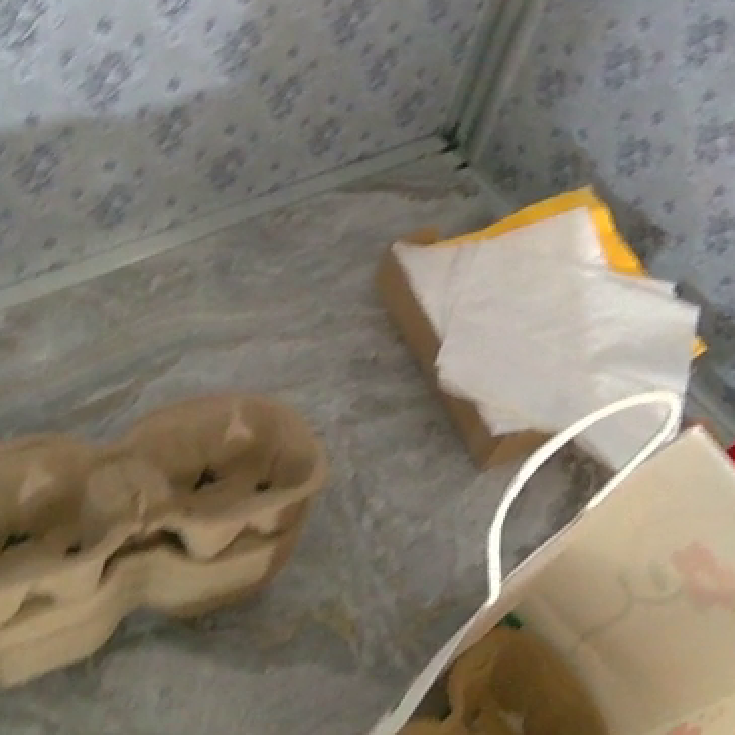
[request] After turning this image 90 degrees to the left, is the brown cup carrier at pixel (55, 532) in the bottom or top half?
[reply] Bottom
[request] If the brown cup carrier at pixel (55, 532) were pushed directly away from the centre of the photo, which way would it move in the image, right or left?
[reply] Left
